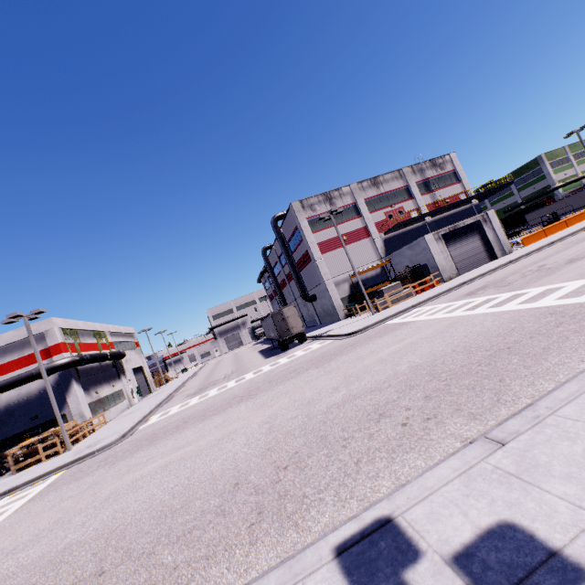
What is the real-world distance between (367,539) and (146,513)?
596 centimetres

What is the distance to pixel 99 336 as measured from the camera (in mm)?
35219

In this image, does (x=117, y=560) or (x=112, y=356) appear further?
(x=112, y=356)

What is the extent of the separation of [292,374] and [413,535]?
13.0 m

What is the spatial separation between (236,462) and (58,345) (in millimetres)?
27297

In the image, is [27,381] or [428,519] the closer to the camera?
[428,519]

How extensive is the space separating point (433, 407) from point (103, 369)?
121ft

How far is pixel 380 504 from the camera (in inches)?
147

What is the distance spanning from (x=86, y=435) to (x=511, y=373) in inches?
1146

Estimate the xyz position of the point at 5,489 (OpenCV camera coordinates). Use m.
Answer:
(-15.25, 10.45, 15.52)

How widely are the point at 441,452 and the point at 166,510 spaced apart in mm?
5979

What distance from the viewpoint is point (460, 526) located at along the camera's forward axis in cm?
303

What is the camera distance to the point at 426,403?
21.3ft

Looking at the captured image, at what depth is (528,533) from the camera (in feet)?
8.80

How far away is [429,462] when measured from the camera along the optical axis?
4566 millimetres

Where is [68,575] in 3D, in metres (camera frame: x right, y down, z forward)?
(-4.29, 5.41, 5.59)

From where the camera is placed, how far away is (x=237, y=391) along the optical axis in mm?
17516

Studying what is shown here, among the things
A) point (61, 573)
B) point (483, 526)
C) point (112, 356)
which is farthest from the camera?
point (112, 356)

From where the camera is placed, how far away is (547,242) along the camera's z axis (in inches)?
996

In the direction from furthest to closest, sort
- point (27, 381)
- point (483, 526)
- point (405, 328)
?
point (27, 381) → point (405, 328) → point (483, 526)

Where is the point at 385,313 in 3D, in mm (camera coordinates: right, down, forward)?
(7459, 1653, 23516)

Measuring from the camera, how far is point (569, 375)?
5344 millimetres

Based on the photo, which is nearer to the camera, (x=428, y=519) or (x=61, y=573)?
(x=428, y=519)
